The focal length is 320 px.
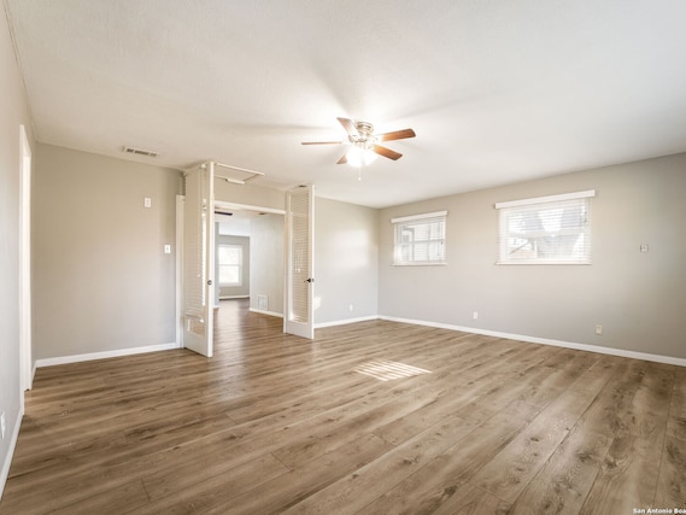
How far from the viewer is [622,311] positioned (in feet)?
13.6

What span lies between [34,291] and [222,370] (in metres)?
2.22

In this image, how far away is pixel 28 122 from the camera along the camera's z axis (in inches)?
115

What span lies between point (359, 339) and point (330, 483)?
11.4 ft

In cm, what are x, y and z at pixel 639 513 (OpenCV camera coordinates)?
(143, 123, 151)

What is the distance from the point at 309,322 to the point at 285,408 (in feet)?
8.37

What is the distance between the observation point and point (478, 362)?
3.91 m

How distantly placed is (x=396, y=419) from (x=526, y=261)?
12.4ft

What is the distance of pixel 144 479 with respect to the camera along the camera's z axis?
1786 millimetres

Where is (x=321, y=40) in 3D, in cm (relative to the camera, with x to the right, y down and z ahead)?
(-13, -135, 201)

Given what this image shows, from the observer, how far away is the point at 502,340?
505 cm

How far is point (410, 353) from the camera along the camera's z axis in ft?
14.1

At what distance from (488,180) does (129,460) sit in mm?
5318

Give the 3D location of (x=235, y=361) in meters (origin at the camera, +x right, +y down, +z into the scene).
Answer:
(-1.32, 1.28, 4.03)

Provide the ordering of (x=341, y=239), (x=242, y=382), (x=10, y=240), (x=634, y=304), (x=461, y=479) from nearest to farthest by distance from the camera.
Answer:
(x=461, y=479) < (x=10, y=240) < (x=242, y=382) < (x=634, y=304) < (x=341, y=239)

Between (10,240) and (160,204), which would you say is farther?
(160,204)

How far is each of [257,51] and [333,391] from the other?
2.79 meters

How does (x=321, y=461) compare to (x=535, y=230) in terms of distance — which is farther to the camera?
(x=535, y=230)

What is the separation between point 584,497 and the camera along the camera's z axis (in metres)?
1.61

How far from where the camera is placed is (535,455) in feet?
6.49

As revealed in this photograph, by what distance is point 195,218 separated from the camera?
4365mm

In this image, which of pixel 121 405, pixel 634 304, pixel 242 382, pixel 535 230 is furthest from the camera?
pixel 535 230

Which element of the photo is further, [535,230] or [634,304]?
[535,230]
